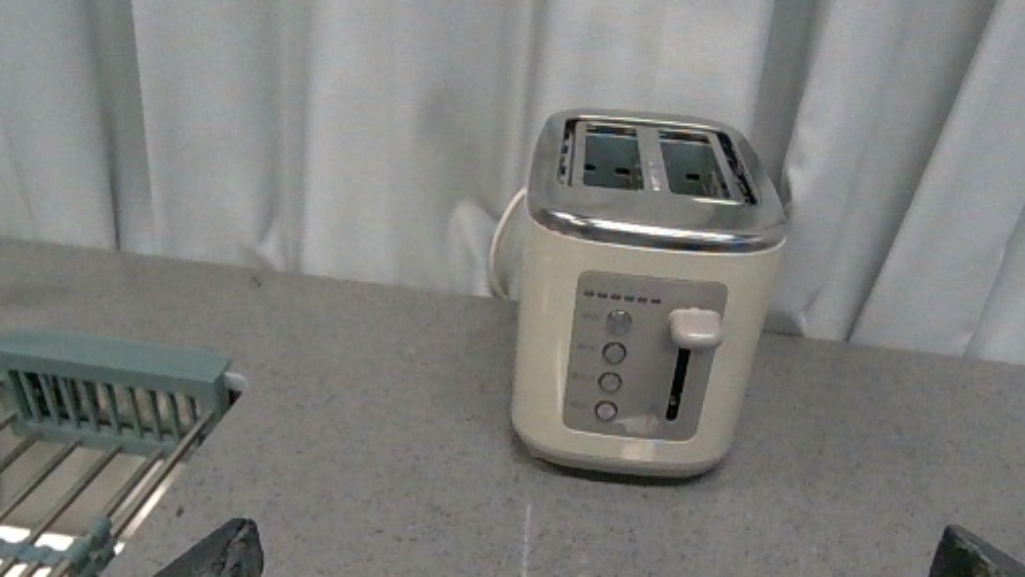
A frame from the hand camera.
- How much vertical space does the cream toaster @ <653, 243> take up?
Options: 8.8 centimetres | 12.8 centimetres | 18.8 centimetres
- 18.8 centimetres
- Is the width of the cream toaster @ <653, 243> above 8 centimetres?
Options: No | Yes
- Yes
